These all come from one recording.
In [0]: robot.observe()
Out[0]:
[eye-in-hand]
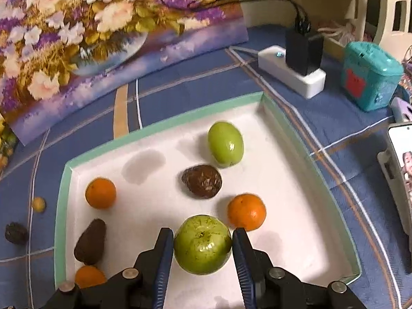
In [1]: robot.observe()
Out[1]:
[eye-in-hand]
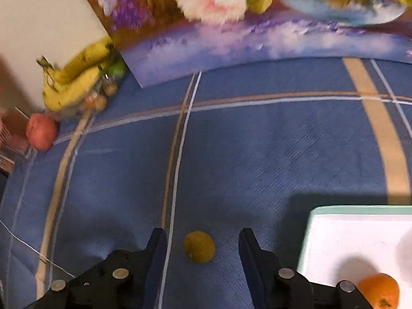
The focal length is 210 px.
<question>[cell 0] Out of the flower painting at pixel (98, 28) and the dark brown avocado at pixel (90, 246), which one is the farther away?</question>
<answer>The flower painting</answer>
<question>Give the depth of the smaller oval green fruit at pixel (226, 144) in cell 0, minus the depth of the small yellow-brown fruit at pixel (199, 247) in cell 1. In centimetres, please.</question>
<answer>5 centimetres</answer>
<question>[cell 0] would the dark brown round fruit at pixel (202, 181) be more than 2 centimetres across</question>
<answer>Yes</answer>
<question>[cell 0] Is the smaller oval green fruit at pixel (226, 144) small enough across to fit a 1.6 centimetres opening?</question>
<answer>No</answer>
